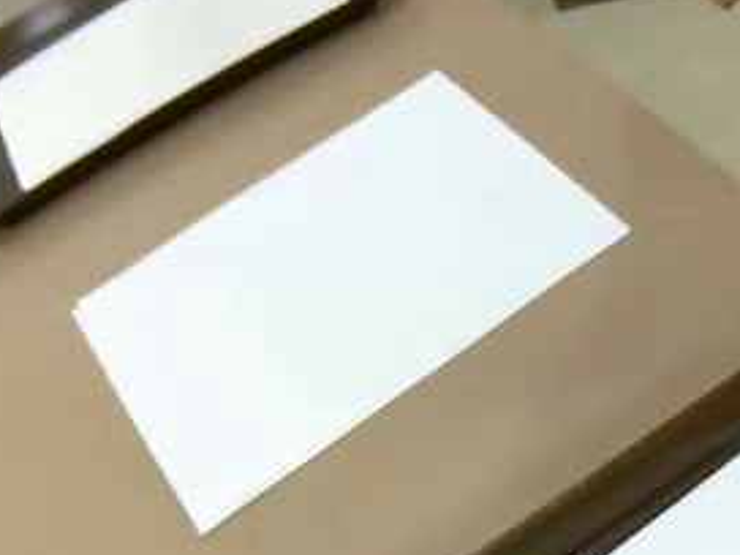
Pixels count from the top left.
1. depth from camera for the paper near (368,259)
No need to be exact.
59 centimetres.
2. Can you estimate how long the paper near (368,259) is? No need to be exact.
30 centimetres.
